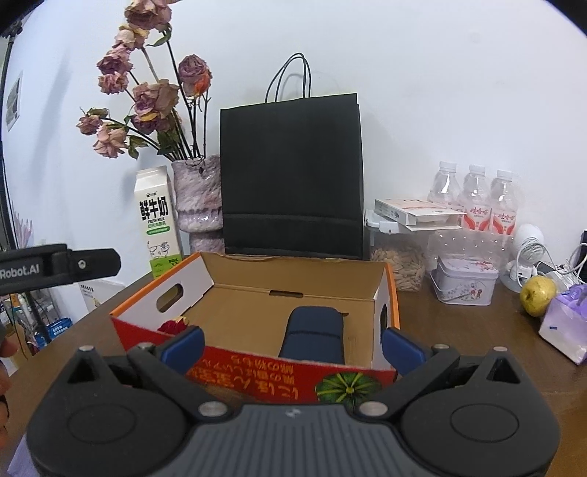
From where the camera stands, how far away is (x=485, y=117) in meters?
0.368

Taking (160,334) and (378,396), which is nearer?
(378,396)

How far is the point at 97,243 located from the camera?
832 millimetres

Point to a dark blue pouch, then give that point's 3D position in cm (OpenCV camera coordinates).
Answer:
(314, 336), at (2.2, 8.2, 30.5)

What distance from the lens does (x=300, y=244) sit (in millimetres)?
465

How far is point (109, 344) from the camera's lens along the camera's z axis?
13.01 inches

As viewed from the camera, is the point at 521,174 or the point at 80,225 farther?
the point at 80,225

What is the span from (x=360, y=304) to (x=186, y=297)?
278 millimetres

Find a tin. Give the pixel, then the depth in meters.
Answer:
[464, 281], 0.375 meters

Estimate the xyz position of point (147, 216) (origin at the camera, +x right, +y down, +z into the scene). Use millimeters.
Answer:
(-293, -95, 481)

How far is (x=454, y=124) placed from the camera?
15.70 inches

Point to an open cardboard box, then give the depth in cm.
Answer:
[294,279], 44.3 cm

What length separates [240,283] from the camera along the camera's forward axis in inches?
18.71

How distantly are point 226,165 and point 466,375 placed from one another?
0.475 metres

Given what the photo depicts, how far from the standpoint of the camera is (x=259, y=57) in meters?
0.451

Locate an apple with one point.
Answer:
[538, 295]

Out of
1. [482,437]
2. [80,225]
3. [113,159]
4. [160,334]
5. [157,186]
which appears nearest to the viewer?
[482,437]

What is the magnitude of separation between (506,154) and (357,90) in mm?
321

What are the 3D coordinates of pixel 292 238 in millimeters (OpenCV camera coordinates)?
(-3, -44, 466)

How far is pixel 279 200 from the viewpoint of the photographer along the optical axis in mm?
450

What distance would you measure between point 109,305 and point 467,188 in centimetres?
72.2
